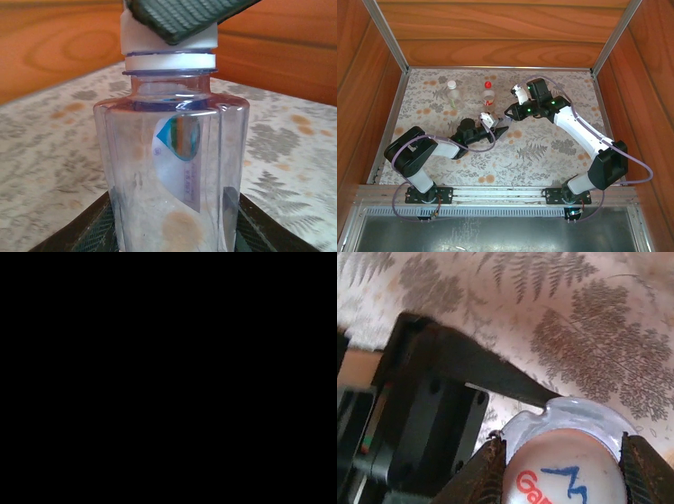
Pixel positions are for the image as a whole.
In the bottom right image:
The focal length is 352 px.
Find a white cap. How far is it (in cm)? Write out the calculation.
Position in the image: (563, 497)
Opposite edges: (503, 489), (624, 489)
Size in the image = 624 − 503 = 121 px
Real size ≈ 2.9 cm
Distance from the camera = focal length × real size ÷ size in the image = 352 × 2.9 ÷ 121 = 8.4 cm
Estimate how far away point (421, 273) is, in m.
0.443
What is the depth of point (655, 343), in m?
0.299
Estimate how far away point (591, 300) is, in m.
0.335
